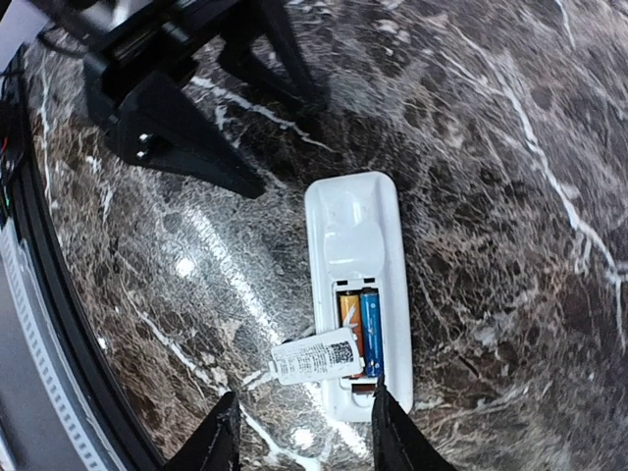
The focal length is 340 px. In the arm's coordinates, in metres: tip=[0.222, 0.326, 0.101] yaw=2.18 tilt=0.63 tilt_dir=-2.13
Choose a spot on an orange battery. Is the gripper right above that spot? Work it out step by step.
Orange battery: at (349, 301)
Spot straight below the gripper: (343, 359)
Gap right in the image ≈ 0.002 m
Gap up in the image ≈ 0.028 m
Image right, in the arm's axes = (cos(yaw), sin(yaw)) = (cos(2.18), sin(2.18)) = (-0.572, 0.820)
Image up, in the arm's axes = (-sin(yaw), cos(yaw)) = (-0.820, -0.572)
Move = gap right · image right + gap up · image up = 0.002 · (-0.572, 0.820) + 0.028 · (-0.820, -0.572) = (-0.024, -0.014) m
Goal = tip + move = (0.222, 0.326) + (-0.024, -0.014) = (0.198, 0.312) m
Distance to move = √((-0.024)² + (-0.014)²) = 0.028 m
Lined up (within 0.02 m)? 0.028 ≥ 0.02, so no
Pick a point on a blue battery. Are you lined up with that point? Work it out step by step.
Blue battery: at (369, 299)
Spot straight below the gripper: (343, 359)
Gap right in the image ≈ 0.013 m
Gap up in the image ≈ 0.029 m
Image right, in the arm's axes = (cos(yaw), sin(yaw)) = (cos(2.18), sin(2.18)) = (-0.572, 0.820)
Image up, in the arm's axes = (-sin(yaw), cos(yaw)) = (-0.820, -0.572)
Move = gap right · image right + gap up · image up = 0.013 · (-0.572, 0.820) + 0.029 · (-0.820, -0.572) = (-0.031, -0.006) m
Goal = tip + move = (0.222, 0.326) + (-0.031, -0.006) = (0.191, 0.320) m
Distance to move = √((-0.031)² + (-0.006)²) = 0.032 m
Lined up (within 0.02 m)? 0.032 ≥ 0.02, so no
